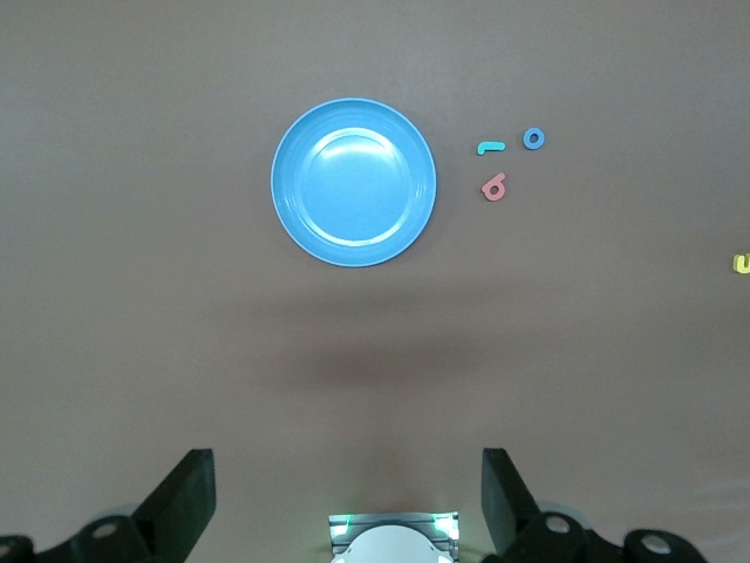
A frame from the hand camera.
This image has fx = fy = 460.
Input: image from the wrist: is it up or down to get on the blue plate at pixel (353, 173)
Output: Going by the hand-eye camera, the hand must shift toward the blue plate up.
